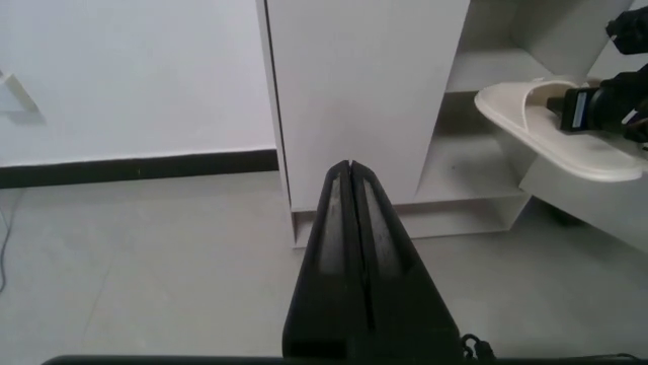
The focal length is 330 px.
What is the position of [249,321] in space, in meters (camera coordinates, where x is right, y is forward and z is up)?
(-0.115, 0.531, -0.217)

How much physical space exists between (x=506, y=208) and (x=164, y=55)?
2.193 feet

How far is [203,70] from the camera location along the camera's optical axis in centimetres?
57.0

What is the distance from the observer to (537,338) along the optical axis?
0.517 meters

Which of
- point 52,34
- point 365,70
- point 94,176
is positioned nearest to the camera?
point 365,70

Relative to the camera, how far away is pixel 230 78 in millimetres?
584

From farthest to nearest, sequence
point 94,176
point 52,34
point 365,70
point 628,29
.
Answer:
point 94,176, point 52,34, point 365,70, point 628,29

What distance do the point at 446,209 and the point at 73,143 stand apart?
0.743m

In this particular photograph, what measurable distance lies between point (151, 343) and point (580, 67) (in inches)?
28.53

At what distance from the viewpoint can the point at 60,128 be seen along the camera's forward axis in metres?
0.618

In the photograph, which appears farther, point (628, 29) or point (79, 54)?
point (79, 54)

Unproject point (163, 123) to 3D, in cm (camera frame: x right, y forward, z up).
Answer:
(-30.1, 63.1, 12.3)

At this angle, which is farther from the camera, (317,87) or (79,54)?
(79,54)

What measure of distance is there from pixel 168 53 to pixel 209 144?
0.188 metres

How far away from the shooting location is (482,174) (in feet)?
1.877

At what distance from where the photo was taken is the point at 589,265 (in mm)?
599

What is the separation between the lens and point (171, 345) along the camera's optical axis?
1.668 feet

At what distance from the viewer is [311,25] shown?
323mm

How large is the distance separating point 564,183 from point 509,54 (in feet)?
0.704

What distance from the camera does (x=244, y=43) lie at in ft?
1.784

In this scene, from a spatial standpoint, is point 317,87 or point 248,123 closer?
point 317,87

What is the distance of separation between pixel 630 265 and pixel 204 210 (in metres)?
0.815

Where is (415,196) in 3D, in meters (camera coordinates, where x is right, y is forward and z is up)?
(0.156, 0.541, -0.015)
